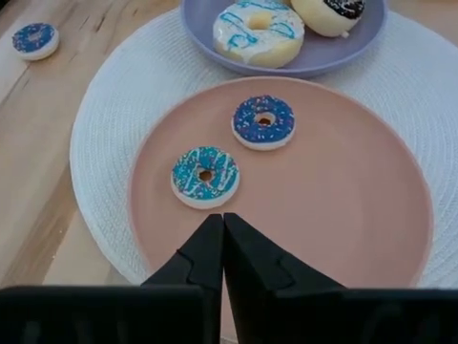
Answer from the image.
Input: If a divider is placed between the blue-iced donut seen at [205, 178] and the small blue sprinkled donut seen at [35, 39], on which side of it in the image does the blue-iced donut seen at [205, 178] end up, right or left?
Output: right
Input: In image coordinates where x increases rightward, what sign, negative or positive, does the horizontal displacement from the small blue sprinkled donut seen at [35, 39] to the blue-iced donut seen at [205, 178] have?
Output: positive
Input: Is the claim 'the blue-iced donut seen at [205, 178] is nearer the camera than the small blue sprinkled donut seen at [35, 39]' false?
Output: no
